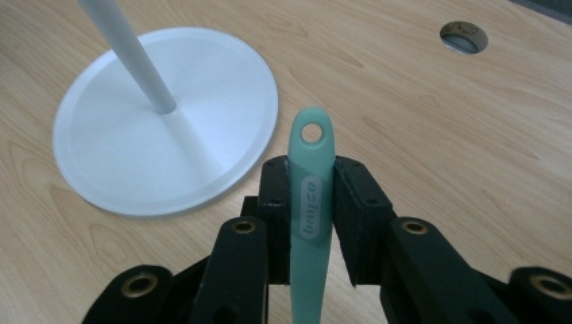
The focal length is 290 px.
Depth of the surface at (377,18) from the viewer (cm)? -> Approximately 33.4 cm.
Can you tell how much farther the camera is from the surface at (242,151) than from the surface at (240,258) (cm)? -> Approximately 19.2 cm.
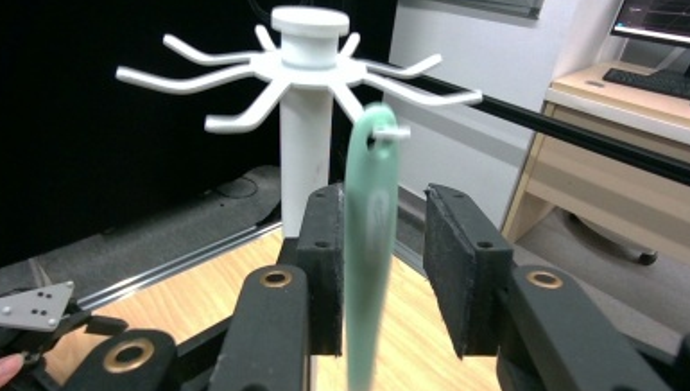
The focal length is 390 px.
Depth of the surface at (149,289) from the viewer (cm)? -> Approximately 58.4 cm.
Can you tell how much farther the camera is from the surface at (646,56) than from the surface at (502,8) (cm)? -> Approximately 31.2 cm.
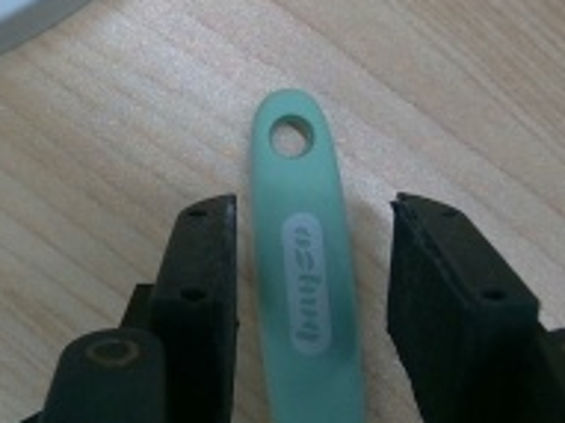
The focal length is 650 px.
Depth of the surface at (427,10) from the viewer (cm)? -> Approximately 12.5 cm.
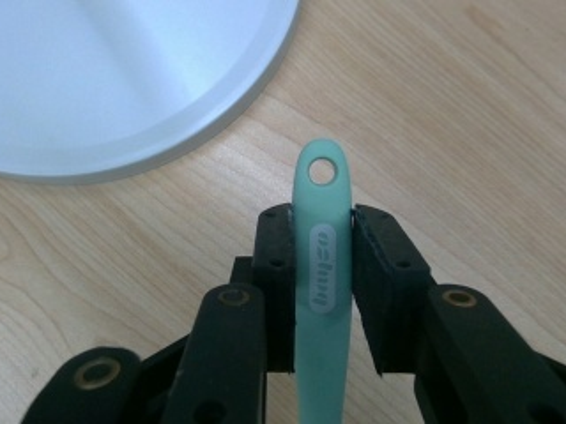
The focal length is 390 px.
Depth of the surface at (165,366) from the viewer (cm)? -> Approximately 6.6 cm.
